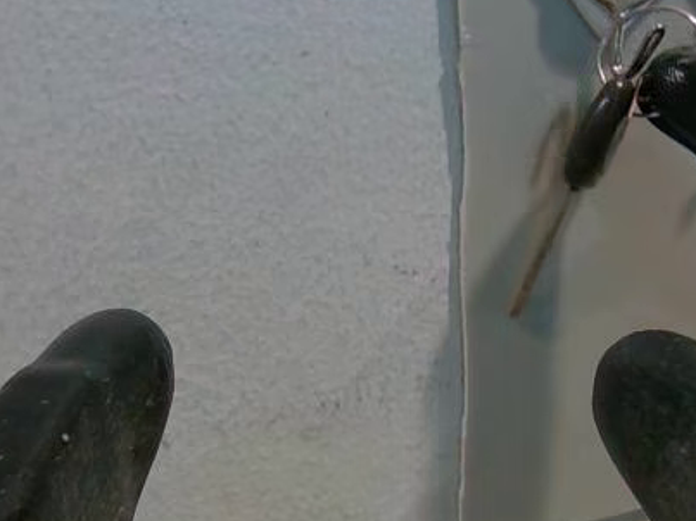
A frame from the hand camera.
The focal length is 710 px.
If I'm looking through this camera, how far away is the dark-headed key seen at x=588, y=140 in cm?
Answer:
Maybe 21.3 cm.
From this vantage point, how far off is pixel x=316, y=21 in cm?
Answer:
Pixel x=316, y=21 sits about 18.9 cm away.
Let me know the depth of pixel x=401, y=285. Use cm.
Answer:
About 21.1 cm.
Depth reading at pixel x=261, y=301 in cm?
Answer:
It's 19.8 cm away.
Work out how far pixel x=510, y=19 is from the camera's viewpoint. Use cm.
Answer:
It's roughly 20.4 cm from the lens.
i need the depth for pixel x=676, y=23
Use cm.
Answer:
Roughly 21.8 cm from the viewpoint.
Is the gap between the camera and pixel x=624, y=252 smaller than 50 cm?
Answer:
yes
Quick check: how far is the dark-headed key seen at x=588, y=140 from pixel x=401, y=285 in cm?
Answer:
Roughly 7.0 cm.
